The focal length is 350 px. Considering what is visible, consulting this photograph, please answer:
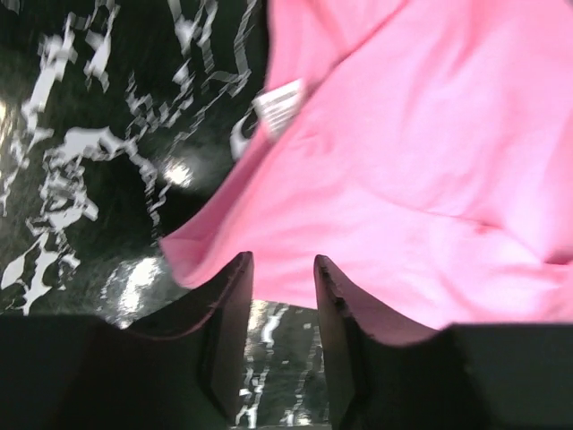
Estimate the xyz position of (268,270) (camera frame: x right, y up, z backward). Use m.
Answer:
(-0.013, -0.033, -0.223)

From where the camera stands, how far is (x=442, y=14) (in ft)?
0.82

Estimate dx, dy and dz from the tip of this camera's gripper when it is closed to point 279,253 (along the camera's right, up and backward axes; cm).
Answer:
(-0.3, -0.4, -7.6)

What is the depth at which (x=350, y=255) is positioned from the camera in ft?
0.84

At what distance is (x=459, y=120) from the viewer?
0.28 meters

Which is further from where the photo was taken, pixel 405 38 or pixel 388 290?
pixel 388 290

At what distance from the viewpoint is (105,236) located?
0.568 feet

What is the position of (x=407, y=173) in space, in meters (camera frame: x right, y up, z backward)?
(0.092, 0.035, -0.268)

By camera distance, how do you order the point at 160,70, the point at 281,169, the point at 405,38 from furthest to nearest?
the point at 405,38 > the point at 281,169 > the point at 160,70

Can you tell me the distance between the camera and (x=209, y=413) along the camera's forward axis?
0.262 feet

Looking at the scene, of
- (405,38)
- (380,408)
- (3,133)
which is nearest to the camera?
(380,408)

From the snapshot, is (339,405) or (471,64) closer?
(339,405)

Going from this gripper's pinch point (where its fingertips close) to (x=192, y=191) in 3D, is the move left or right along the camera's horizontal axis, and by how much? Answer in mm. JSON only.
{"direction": "left", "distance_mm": 50}

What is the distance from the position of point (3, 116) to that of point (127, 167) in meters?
0.05

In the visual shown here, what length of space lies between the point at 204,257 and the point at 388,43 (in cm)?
18.3

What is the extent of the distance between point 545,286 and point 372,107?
0.36 meters

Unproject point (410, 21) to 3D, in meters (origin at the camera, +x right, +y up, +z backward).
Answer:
(0.084, 0.135, -0.237)

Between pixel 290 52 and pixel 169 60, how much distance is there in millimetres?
69

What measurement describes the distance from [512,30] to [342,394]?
33.9 centimetres

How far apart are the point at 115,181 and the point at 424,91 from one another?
0.722ft

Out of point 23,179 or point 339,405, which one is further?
point 23,179

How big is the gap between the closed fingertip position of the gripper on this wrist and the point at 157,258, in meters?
0.08

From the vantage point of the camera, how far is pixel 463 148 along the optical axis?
0.29 m

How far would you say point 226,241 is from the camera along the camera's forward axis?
19.6 centimetres

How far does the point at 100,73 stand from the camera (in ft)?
0.52

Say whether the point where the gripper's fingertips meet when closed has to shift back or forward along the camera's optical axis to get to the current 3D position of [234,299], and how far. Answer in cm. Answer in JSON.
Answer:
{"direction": "back", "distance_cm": 4.2}

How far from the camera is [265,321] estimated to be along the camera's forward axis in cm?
23.3
